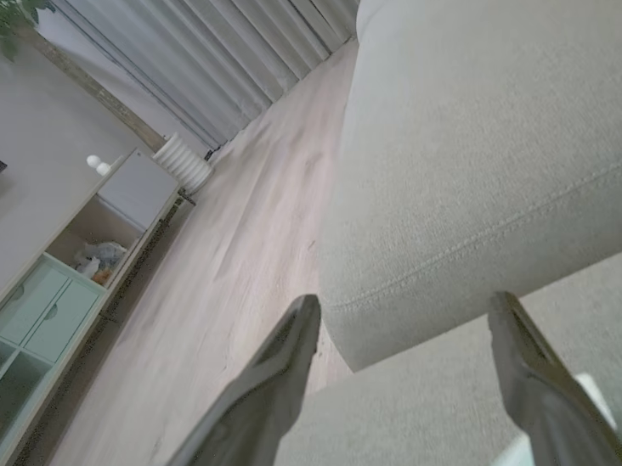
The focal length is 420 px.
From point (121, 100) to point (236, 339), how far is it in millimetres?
2637

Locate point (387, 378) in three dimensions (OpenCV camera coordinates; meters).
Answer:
(0.049, 0.094, 0.260)

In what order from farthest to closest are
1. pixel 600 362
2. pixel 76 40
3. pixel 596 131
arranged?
pixel 76 40, pixel 596 131, pixel 600 362

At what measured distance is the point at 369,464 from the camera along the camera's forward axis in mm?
212

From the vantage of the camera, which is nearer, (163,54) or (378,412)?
(378,412)

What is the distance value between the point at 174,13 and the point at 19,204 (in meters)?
1.743

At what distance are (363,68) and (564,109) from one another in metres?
0.589

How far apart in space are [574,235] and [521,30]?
0.905 ft

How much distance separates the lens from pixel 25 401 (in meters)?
1.935

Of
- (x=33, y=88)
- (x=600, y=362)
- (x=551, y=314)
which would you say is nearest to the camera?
(x=600, y=362)

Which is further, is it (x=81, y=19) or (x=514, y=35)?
(x=81, y=19)

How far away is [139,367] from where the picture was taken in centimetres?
175.0

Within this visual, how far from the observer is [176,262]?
2.389m

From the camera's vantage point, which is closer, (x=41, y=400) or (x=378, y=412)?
(x=378, y=412)

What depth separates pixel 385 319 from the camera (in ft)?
1.279

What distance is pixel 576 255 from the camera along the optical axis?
0.969 ft

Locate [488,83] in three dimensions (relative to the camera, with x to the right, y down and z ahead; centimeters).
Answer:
(18.2, -15.6, 42.0)

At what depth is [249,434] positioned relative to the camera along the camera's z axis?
7.1cm

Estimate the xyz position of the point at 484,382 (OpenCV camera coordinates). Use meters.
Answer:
(0.089, 0.077, 0.198)

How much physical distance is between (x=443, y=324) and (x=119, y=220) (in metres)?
2.510

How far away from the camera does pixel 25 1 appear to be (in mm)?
2721

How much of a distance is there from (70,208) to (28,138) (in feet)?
1.518

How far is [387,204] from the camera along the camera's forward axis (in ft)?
1.405
